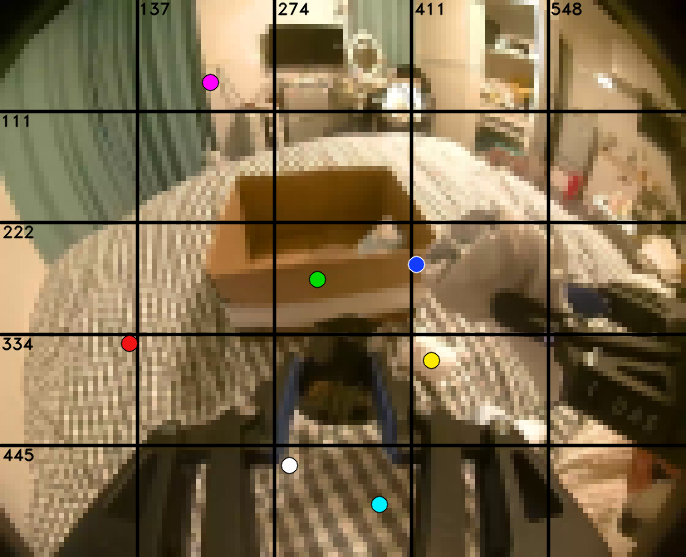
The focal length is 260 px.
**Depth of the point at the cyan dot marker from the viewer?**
Roughly 5.7 inches.

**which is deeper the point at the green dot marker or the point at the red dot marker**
The point at the red dot marker is the farther one.

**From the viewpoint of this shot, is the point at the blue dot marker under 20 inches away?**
yes

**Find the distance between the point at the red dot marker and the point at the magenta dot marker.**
Approximately 91.1 inches.

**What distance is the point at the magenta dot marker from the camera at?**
About 59.0 inches.

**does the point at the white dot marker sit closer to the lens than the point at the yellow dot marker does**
yes

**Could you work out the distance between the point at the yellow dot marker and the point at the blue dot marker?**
approx 4.1 inches

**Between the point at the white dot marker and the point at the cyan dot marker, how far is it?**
Best guess: 3.0 inches.

